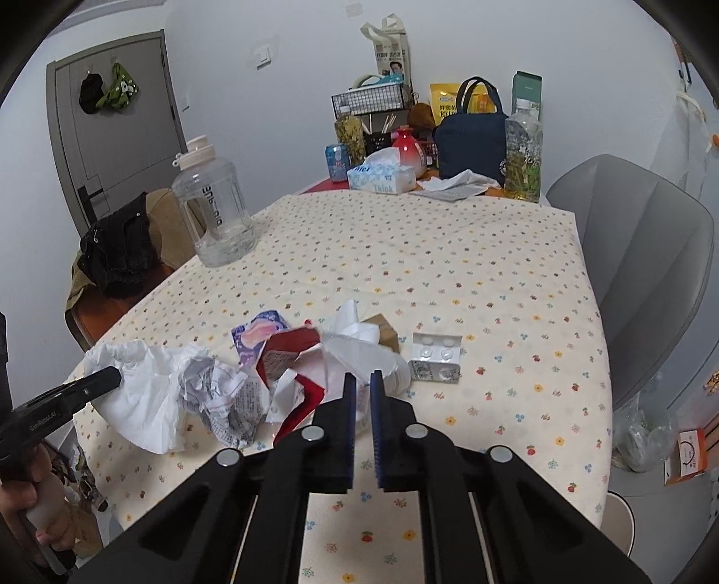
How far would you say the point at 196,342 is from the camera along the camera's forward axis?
0.290 m

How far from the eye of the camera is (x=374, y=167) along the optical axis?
568 mm

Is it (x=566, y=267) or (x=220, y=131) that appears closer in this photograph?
(x=566, y=267)

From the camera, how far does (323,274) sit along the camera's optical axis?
0.356 m

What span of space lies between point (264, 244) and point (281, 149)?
93.0 cm

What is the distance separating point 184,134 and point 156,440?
1.942 metres

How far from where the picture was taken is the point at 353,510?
143 mm

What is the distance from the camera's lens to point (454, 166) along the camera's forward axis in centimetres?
58.8

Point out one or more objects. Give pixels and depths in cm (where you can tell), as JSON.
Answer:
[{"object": "tissue box", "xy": [382, 178], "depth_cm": 55.0}, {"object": "grey chair", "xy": [638, 270]}, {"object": "bag", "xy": [139, 395], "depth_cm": 15.5}, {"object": "red carton", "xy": [288, 355], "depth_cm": 16.9}, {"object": "pill blister pack", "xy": [436, 357], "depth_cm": 20.9}, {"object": "clear plastic bottle", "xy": [391, 373]}]

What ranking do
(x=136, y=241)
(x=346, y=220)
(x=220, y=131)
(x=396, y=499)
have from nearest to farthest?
(x=396, y=499) → (x=346, y=220) → (x=136, y=241) → (x=220, y=131)

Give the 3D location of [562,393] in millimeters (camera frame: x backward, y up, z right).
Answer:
(-175, -70, 168)

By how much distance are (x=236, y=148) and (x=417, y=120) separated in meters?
0.997

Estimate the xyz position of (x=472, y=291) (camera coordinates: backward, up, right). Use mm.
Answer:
(-290, 19, 126)

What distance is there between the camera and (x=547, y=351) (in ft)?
0.690

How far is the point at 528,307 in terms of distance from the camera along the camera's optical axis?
0.256 m

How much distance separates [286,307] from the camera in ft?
1.040

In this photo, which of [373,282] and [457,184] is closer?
[373,282]

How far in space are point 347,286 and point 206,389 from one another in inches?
8.17
